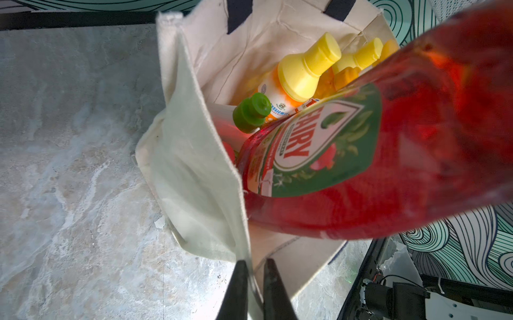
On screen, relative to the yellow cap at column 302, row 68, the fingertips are lower.
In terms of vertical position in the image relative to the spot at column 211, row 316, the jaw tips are further up.
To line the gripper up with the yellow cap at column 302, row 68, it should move 56 mm to the right and 86 mm up.
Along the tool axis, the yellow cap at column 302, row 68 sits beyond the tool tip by 168 mm.
